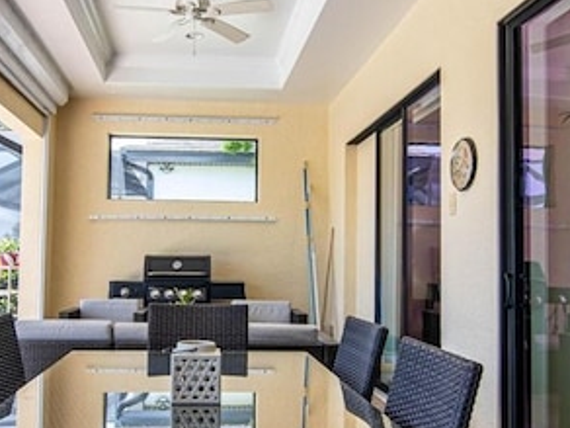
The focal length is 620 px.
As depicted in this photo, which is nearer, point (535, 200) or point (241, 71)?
point (535, 200)

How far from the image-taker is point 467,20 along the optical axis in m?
3.63

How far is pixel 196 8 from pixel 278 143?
2.80 meters

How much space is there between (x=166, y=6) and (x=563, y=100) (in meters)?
3.24

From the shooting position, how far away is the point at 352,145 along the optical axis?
6.52 meters

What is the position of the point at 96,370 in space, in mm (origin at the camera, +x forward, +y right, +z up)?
(2241, -703, -580)

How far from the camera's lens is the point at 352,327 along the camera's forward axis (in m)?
2.42

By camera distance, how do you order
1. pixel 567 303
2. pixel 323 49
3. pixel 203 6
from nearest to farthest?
pixel 567 303, pixel 203 6, pixel 323 49

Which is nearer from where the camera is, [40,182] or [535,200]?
[535,200]

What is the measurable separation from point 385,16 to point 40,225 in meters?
3.95

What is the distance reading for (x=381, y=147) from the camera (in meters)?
5.84

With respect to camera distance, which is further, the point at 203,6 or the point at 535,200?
the point at 203,6

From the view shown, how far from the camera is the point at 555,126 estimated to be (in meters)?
3.01

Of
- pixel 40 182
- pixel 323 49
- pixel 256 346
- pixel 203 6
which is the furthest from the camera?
pixel 40 182

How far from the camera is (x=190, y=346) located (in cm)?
228

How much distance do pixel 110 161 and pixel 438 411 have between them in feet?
19.3

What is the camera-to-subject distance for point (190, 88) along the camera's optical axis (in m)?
6.46

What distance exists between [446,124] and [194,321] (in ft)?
6.49

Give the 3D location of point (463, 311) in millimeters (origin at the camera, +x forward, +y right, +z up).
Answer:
(3598, 993, -553)

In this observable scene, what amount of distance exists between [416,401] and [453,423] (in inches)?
8.1

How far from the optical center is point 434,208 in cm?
445

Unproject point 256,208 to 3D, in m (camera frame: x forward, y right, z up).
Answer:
(7.01, -0.34, 0.06)

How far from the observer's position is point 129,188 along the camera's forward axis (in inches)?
270
